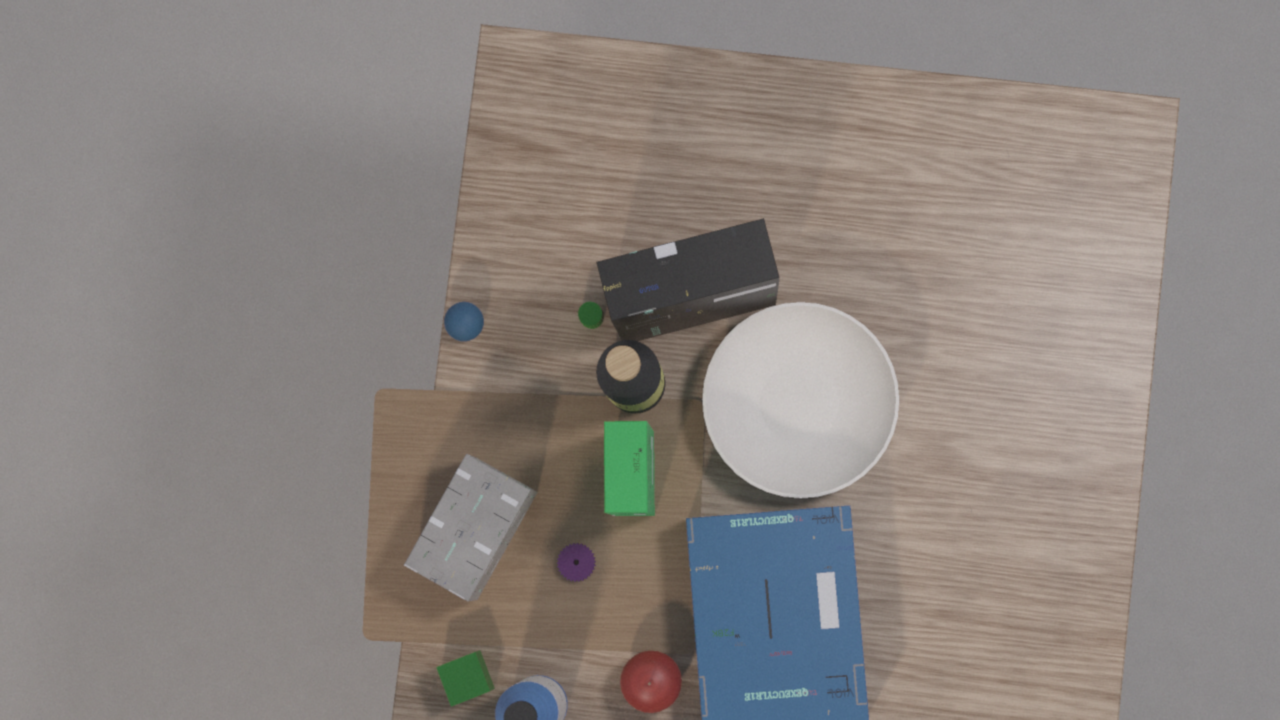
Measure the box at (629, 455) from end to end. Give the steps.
True size ≈ 8.6 cm
Opposite edges: (629, 421), (629, 515)
Apparent size = 515 − 421 = 94 px
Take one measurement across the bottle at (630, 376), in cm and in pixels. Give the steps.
True size ≈ 5.7 cm
Opposite edges: (603, 391), (658, 363)
Apparent size = √((658 − 603)² + (391 − 363)²) = 62 px
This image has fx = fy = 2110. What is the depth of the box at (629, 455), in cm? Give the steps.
Distance = focal length × true size / apparent size = 2110 × 8.6 / 94 = 193.0 cm
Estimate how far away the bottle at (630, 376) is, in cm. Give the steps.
Distance = focal length × true size / apparent size = 2110 × 5.7 / 62 = 194.0 cm
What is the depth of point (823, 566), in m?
2.023
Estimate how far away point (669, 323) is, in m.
2.032
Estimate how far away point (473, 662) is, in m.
2.052
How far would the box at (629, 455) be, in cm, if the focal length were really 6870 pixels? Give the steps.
Distance = focal length × true size / apparent size = 6870 × 8.6 / 94 = 628.5 cm
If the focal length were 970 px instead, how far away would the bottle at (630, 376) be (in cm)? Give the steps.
Distance = focal length × true size / apparent size = 970 × 5.7 / 62 = 89.2 cm
